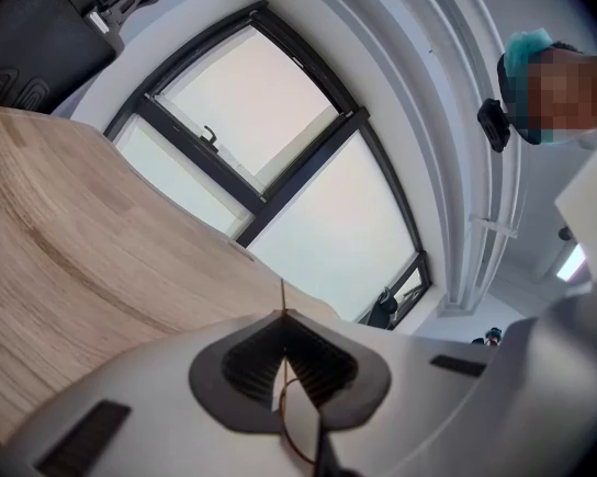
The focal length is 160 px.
**Looking at this photo, what's the depth of pixel x=239, y=86?
Options: 33.8 cm | 18.6 cm | 61.3 cm**
61.3 cm

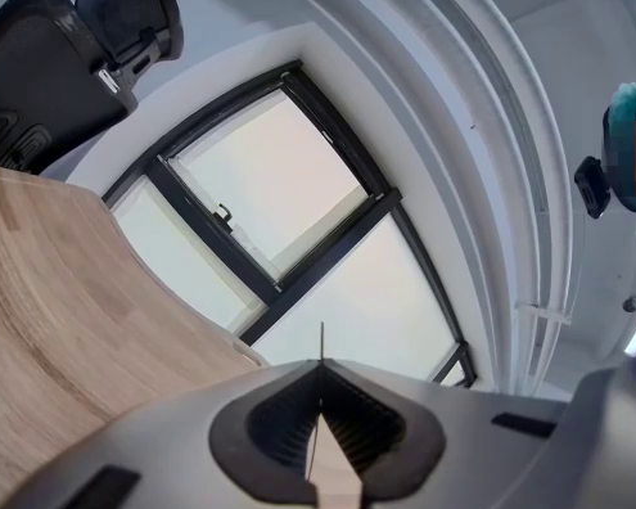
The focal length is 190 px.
**Looking at this photo, what's the depth of pixel x=472, y=120?
Options: 88.7 cm | 59.9 cm | 131.5 cm | 40.4 cm**
59.9 cm

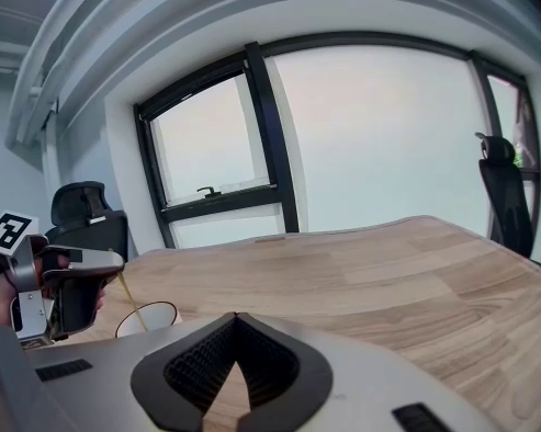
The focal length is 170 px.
**Looking at this photo, what's the depth of pixel x=235, y=181?
Options: 216.5 cm | 99.1 cm**
99.1 cm

